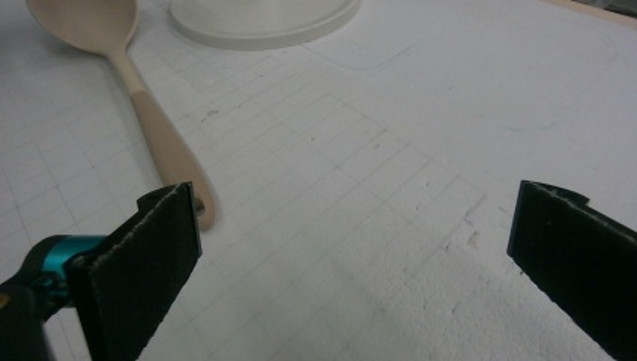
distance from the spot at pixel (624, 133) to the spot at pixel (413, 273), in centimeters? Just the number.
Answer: 18.3
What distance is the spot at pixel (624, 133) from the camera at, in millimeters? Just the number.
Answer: 217
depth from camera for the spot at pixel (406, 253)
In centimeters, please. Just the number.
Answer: 17.2
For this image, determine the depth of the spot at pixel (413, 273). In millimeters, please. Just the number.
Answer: 166
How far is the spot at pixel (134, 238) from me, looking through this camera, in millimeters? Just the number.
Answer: 67
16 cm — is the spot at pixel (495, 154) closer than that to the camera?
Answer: no
